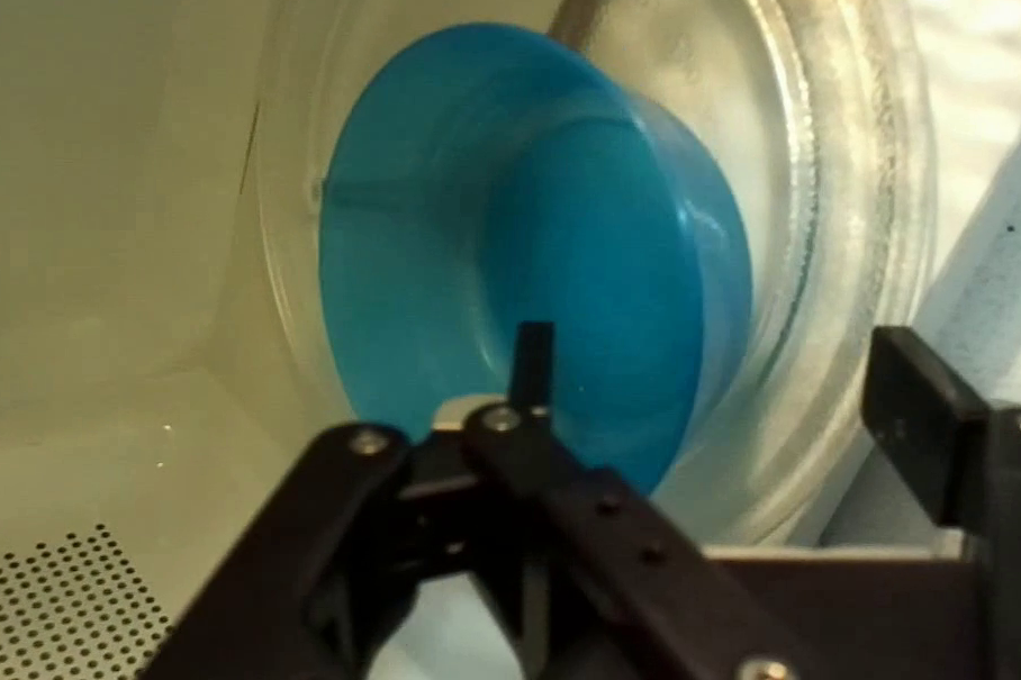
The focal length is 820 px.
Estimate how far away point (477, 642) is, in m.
0.299
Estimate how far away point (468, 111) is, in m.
0.219
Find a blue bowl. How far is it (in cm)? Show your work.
Location: (527, 204)
Edge pixels: (322, 197), (750, 299)
Size in the image = sqrt((750 - 322)^2 + (299 - 197)^2) = 440 px
Physical size: about 12.0 cm
Depth = focal length * physical size / size in the image = 820 * 12.0 / 440 = 22.4 cm
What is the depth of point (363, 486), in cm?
10.5
